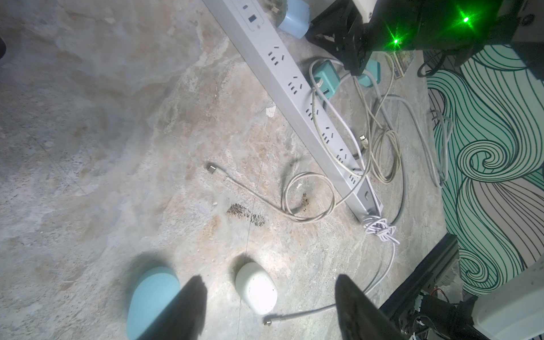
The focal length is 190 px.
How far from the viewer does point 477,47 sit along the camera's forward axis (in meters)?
0.203

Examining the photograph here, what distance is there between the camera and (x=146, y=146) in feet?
0.666

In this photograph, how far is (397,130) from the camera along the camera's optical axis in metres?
0.462

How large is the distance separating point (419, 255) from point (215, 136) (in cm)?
57.2

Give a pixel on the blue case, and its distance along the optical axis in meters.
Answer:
(153, 297), 0.181 meters

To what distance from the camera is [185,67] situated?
226mm

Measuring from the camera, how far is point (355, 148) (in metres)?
0.374

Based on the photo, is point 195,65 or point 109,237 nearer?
point 109,237

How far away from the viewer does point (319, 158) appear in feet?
1.023

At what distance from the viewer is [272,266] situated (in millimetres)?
275

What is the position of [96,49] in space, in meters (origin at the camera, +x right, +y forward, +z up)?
(-0.170, 0.185, 0.110)

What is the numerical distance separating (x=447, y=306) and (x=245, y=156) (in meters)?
0.533

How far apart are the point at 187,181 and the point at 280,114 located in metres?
0.159

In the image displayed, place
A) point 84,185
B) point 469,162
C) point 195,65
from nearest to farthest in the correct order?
point 84,185
point 195,65
point 469,162

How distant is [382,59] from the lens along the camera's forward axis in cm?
43.7

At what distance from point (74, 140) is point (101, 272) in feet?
0.389

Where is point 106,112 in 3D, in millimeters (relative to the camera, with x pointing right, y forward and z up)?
(-163, 187, 53)

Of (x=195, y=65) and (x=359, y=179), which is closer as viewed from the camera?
(x=195, y=65)
